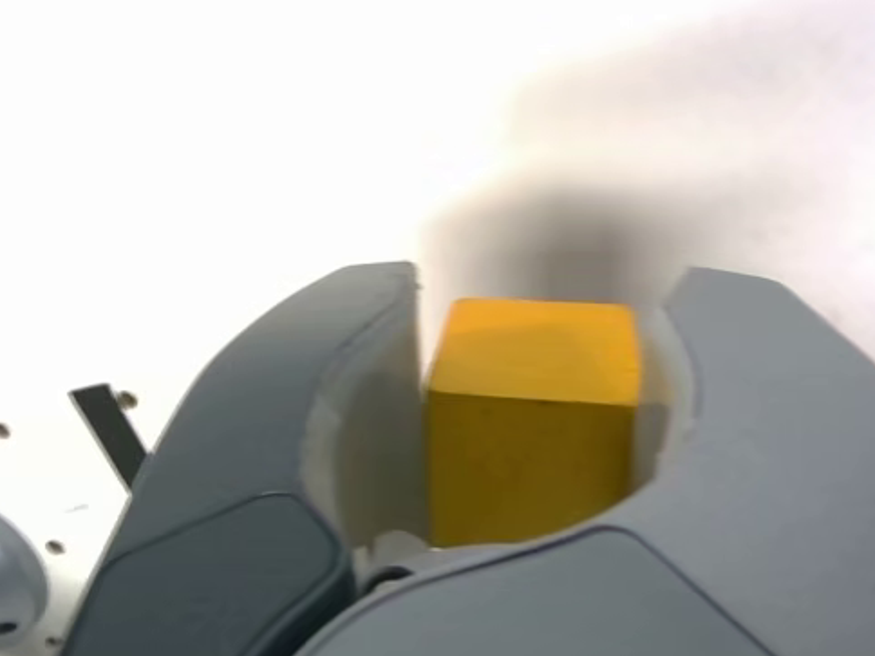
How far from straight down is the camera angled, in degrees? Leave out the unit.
27
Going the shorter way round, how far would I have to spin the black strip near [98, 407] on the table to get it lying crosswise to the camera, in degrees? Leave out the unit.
73
